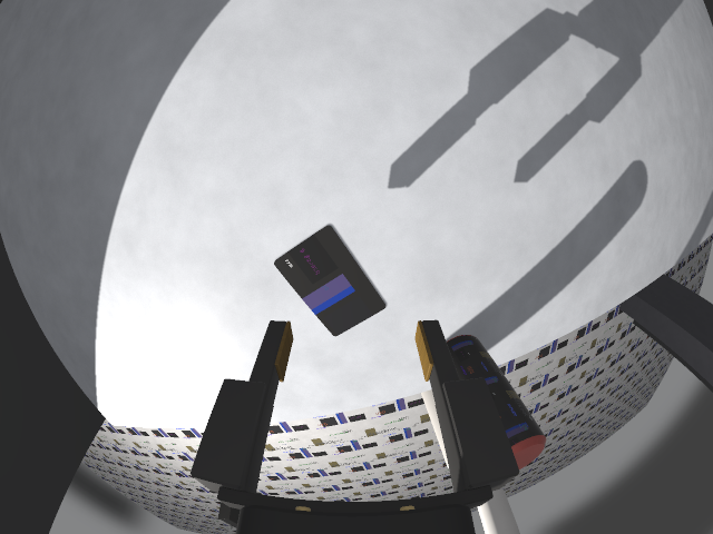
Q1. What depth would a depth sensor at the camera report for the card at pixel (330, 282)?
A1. 8.6 in

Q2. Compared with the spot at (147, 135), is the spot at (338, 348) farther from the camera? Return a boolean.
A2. true

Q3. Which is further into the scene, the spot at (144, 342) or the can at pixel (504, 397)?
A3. the spot at (144, 342)

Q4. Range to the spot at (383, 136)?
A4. 7.1 in

